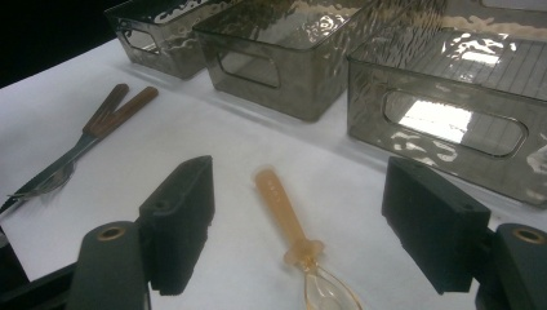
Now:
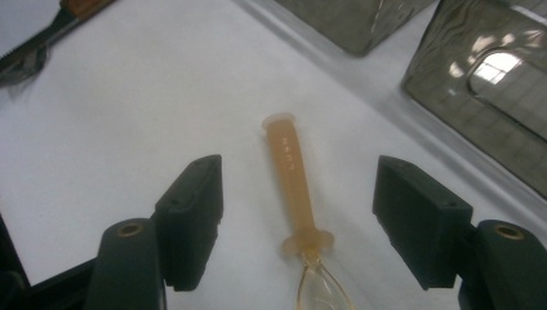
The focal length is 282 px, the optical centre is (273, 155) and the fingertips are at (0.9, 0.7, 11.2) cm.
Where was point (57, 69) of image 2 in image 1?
[81, 175]
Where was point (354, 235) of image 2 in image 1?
[340, 241]
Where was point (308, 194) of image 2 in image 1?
[296, 216]
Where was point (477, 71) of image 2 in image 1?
[387, 107]
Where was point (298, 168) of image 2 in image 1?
[284, 199]
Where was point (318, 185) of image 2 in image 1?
[302, 213]
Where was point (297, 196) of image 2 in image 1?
[287, 219]
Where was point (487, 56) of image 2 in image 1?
[388, 97]
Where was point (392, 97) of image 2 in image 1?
[344, 142]
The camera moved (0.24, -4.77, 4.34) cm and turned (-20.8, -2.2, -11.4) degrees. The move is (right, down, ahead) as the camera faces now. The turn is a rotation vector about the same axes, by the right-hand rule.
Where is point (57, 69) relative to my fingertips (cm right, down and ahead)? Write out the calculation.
Match in image 1: (81, 175)
Lens distortion: small
Without the rotation = (81, 175) rotated by (20.8, 2.2, 11.4) degrees = (95, 32)
Shift in x = 95 - 57 = 38 px
Pixels from centre = 95 - 273 = -178 px
Depth = (focal length * move right - pixels from centre * move ahead) / shift = (282 * 0.24 - (-178) * 4.34) / 38 = (67.68 - (-772.52)) / 38 = 840.2 / 38 = 22.1 cm
Right of the camera ≈ -17.1 cm
Down from the camera ≈ -6.9 cm
Offset = (right, down, depth) - fingertips = (-17.1, -6.9, 22.1) - (0.9, 0.7, 11.2) = (-18.0, -7.6, 10.9) cm
If I closed now, would that point be between the fingertips? no
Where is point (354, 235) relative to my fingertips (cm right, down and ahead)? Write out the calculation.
Match in image 1: (340, 241)
Lens distortion: small
Without the rotation = (340, 241) rotated by (20.8, 2.2, 11.4) degrees = (340, 149)
Shift in y = 149 - 235 = -86 px
Pixels from centre = 149 - 155 = -6 px
Depth = (focal length * move down - pixels from centre * move ahead) / shift = (282 * (-4.77) - (-6) * 4.34) / (-86) = (-1345.14 - (-26.04)) / (-86) = -1319.1 / (-86) = 15.3 cm
Right of the camera = (x - centre x) * depth / focal length = (354 - 273) * 15.3 / 282 = 4.4 cm
Down from the camera = (y - centre y) * depth / focal length = (235 - 155) * 15.3 / 282 = 4.3 cm
Offset = (right, down, depth) - fingertips = (4.4, 4.3, 15.3) - (0.9, 0.7, 11.2) = (3.5, 3.6, 4.1) cm
If I closed now, would that point be between the fingertips? no
